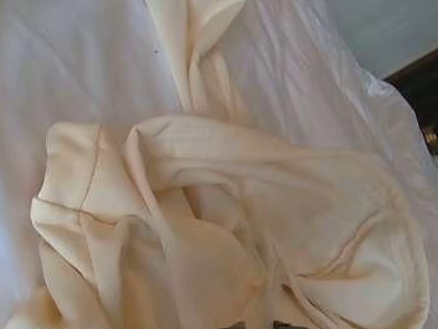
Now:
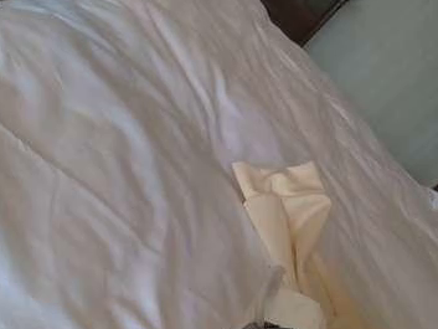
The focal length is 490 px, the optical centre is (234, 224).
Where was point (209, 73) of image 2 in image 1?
out of view
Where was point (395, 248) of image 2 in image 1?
[317, 101]
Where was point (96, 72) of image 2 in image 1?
out of view
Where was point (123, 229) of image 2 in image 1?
out of view
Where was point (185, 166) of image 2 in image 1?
out of view
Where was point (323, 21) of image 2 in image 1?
out of view
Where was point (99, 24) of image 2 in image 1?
out of view
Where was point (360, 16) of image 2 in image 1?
out of view
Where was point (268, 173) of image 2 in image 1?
out of view
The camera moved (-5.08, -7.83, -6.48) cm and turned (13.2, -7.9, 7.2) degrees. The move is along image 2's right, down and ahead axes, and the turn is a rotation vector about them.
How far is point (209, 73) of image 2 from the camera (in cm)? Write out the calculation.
In image 1: out of view, so can't triangulate
Depth by eye: about 67.8 cm
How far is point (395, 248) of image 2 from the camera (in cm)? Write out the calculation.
In image 1: (317, 101)
Lens distortion: small
Without the rotation = (317, 101) rotated by (-13.2, 7.9, -7.2) degrees = (375, 201)
Shift in y = 201 - 248 = -47 px
Pixels from centre = 201 - 224 = -23 px
Depth = (focal length * move down - pixels from centre * move ahead) / shift = (490 * (-7.83) - (-23) * (-6.48)) / (-47) = (-3836.7 - 149.04) / (-47) = -3985.74 / (-47) = 84.8 cm
